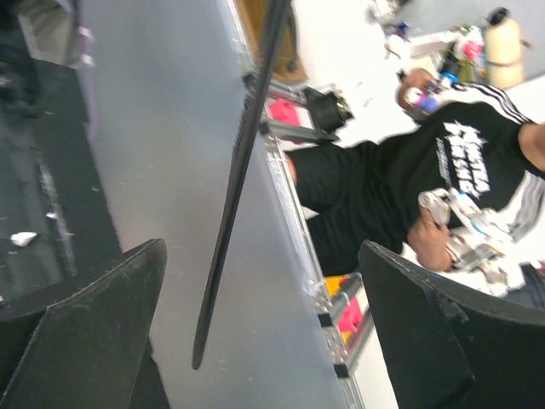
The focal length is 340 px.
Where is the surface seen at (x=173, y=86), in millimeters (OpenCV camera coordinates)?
(-140, -183, 504)

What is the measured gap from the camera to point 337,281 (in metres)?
1.116

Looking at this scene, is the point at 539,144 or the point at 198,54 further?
the point at 539,144

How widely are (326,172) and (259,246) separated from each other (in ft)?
1.441

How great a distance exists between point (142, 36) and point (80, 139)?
0.715 ft

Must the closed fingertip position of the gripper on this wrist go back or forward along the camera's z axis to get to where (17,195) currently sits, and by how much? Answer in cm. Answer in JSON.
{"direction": "forward", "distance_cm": 13.9}

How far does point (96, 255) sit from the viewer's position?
0.330m

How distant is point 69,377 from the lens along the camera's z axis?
7.8cm

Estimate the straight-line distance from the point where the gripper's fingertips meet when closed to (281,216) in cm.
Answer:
52.7

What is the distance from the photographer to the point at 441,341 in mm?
82

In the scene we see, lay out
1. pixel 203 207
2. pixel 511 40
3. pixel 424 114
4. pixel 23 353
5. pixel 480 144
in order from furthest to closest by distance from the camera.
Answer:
pixel 511 40
pixel 424 114
pixel 480 144
pixel 203 207
pixel 23 353

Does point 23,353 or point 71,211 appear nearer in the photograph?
point 23,353

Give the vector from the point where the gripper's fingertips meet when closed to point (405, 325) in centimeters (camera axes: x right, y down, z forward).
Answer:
(4.5, 1.9, -4.7)

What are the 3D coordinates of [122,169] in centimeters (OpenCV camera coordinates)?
(-16.6, -4.3, 38.4)

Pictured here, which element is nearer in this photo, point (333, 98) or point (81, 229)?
point (81, 229)

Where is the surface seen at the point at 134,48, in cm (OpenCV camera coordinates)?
(-18.2, -21.9, 45.7)

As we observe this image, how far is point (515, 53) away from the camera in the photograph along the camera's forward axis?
66.63 inches

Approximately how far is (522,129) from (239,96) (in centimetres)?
75.2

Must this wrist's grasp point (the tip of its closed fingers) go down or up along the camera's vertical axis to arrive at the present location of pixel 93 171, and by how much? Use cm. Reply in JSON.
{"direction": "up", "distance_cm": 5.6}

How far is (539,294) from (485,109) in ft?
4.636

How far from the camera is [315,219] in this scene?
1032 millimetres

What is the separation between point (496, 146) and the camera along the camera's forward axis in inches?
34.73

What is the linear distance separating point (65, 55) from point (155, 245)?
34.0cm

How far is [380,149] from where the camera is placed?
1.052 metres

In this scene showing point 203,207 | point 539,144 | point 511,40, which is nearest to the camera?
point 203,207

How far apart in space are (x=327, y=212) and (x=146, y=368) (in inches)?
29.78

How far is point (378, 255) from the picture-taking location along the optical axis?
0.127 metres
